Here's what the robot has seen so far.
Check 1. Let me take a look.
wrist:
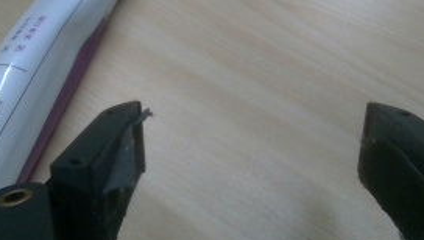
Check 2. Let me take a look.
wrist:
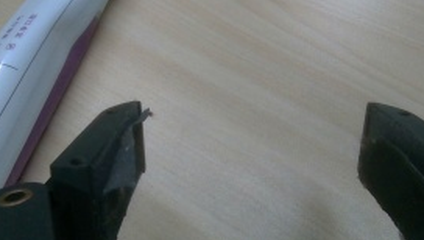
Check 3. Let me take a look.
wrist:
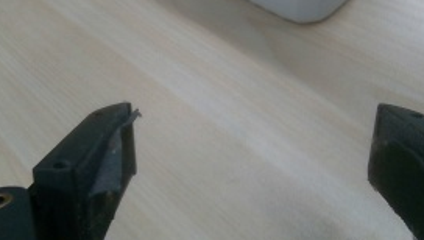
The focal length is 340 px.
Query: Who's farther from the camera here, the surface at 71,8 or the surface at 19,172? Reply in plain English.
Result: Farther: the surface at 71,8
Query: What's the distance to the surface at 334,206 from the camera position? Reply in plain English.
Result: Approximately 149 millimetres.
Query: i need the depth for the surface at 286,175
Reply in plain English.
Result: 159 millimetres or so.
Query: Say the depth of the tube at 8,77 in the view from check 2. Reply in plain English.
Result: That's 122 millimetres.
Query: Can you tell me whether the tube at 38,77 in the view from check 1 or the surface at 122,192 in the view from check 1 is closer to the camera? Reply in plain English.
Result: Pretty sure it's the surface at 122,192 in the view from check 1.
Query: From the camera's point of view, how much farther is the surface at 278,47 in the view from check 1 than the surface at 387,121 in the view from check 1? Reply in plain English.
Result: Roughly 77 millimetres farther from the camera.
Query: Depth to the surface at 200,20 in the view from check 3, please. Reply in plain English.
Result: The camera is 218 millimetres from the surface at 200,20 in the view from check 3.
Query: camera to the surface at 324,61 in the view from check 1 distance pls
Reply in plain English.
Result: The surface at 324,61 in the view from check 1 sits about 158 millimetres away.
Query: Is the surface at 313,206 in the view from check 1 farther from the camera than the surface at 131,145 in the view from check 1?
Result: yes
